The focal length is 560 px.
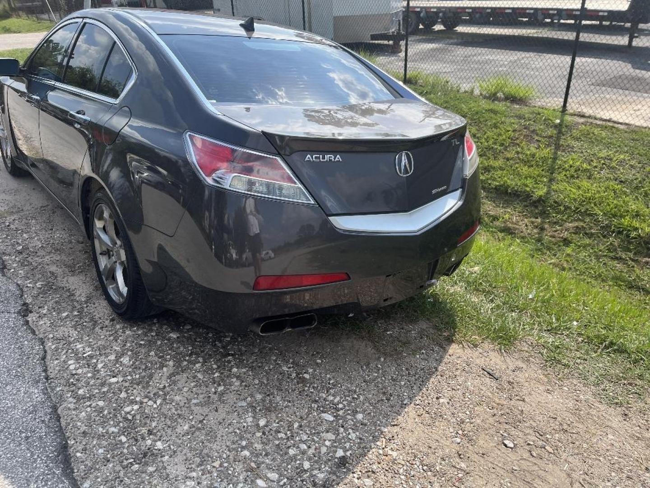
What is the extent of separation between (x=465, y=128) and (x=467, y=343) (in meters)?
1.23

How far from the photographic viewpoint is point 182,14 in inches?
145

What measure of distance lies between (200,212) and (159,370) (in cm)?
96

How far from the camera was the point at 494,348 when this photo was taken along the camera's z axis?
3.22 m

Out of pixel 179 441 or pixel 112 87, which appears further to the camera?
pixel 112 87

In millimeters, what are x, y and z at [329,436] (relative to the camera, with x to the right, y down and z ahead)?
(19, 868, 2510)

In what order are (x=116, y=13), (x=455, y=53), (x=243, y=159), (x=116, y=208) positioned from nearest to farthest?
(x=243, y=159)
(x=116, y=208)
(x=116, y=13)
(x=455, y=53)

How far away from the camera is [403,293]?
286cm

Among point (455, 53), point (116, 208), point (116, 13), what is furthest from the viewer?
point (455, 53)

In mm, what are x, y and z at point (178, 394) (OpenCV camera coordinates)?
(-719, 734, 2725)

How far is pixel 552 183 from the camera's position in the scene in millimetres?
5910

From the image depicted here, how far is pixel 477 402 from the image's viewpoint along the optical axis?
2781mm

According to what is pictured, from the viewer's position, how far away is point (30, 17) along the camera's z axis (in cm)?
3147

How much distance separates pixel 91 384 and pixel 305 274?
4.09 feet

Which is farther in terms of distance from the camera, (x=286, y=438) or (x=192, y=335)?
(x=192, y=335)

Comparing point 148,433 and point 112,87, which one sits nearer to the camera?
point 148,433

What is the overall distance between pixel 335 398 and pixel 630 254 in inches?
138

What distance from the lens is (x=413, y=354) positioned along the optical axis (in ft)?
10.2

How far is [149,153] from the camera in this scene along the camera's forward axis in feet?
8.86

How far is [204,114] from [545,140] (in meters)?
5.26

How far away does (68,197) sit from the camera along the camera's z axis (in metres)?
3.81

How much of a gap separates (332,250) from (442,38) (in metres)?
17.0

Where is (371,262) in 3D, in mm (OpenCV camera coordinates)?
(215, 84, 2566)
